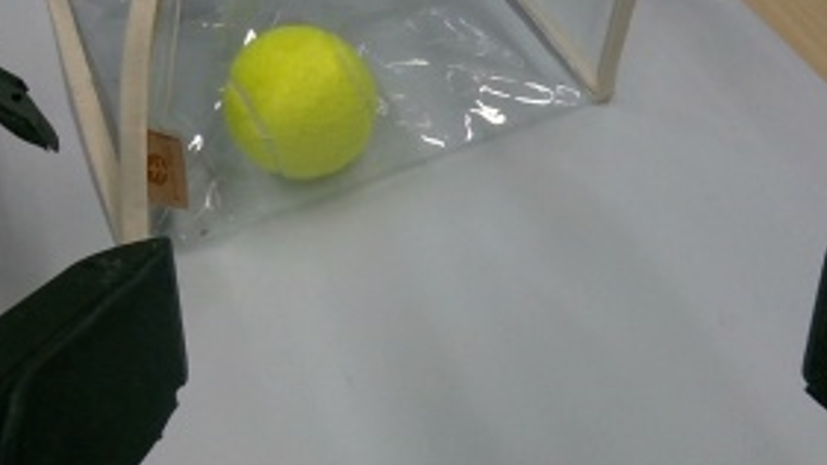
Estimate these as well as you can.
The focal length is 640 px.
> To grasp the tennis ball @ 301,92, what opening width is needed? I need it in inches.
Just about 2.4 in.
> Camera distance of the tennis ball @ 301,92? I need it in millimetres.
254 mm or so.
